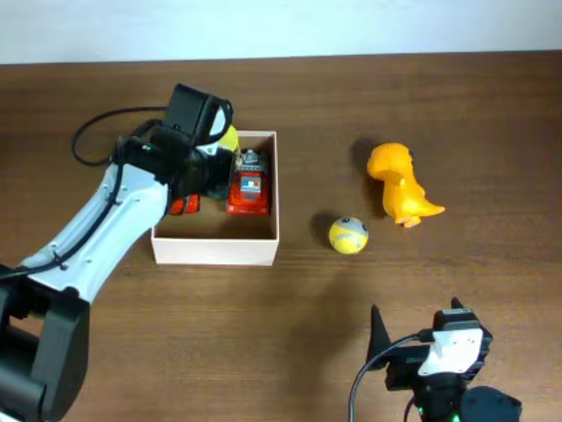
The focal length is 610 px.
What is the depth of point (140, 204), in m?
0.587
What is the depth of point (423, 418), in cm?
68.9
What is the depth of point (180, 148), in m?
0.684
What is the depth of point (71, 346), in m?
0.482
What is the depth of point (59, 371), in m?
0.486
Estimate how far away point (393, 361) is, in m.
0.709
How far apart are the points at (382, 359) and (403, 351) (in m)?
0.028
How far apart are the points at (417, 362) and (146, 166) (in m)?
0.381
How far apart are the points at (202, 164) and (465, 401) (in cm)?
39.3
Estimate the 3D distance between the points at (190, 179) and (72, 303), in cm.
23.5
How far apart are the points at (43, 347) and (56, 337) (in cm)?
1.7
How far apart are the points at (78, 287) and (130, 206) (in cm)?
11.2
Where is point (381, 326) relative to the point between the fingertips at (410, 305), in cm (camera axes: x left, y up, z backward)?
4.9, -2.2, 4.1
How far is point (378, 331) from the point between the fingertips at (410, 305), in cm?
7.8
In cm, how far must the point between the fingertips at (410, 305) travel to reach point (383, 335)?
8.1
